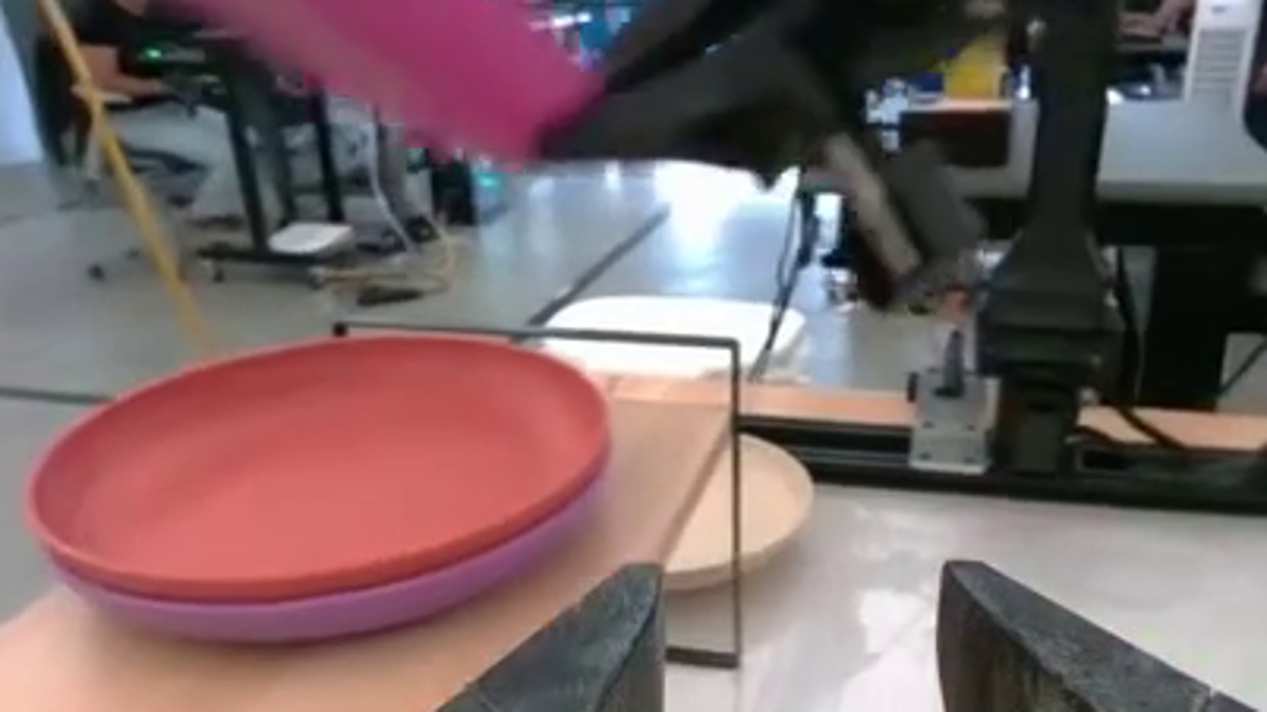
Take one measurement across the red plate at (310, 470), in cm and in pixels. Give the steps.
Actual size ≈ 19.0 cm
Edge pixels: (32, 517), (607, 421)
Size in the image = √((607 - 32)² + (517 - 421)²) = 583 px
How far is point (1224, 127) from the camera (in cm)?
118.6
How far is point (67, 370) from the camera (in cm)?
318.7
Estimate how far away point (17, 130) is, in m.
5.394
